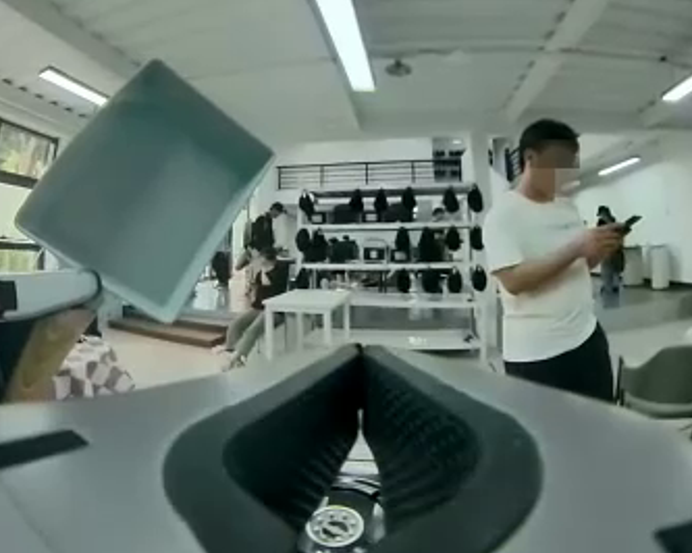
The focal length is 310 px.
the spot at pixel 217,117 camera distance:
0.9 feet
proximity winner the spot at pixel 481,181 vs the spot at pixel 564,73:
the spot at pixel 564,73
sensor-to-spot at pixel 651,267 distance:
13.7 feet
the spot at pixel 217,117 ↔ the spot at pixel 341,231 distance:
10.9 feet
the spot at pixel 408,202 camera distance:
10.7 feet
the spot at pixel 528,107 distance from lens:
10.1 feet
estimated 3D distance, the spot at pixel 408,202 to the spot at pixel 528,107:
6.6 feet
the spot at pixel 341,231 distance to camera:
11.7 feet
